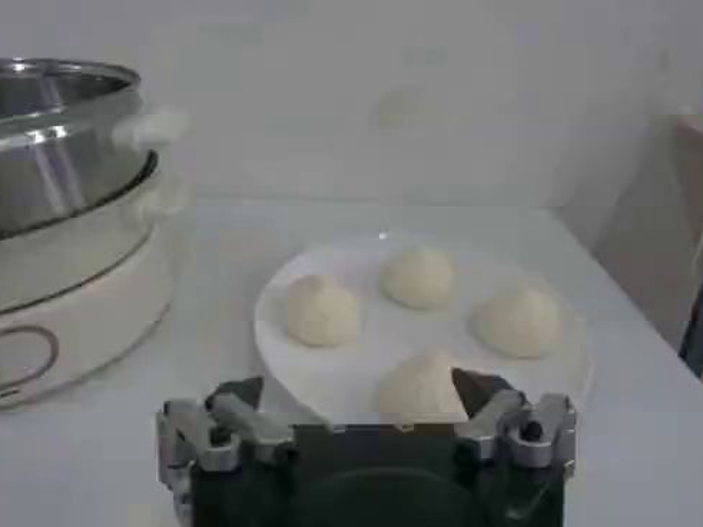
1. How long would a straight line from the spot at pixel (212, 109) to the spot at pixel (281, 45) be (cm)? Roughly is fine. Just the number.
13
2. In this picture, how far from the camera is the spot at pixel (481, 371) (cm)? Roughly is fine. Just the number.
42
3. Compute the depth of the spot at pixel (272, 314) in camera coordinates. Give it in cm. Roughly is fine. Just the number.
45
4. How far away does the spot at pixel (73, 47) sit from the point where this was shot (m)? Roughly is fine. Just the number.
0.60
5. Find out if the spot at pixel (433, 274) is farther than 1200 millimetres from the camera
no
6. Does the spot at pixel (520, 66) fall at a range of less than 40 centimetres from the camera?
no
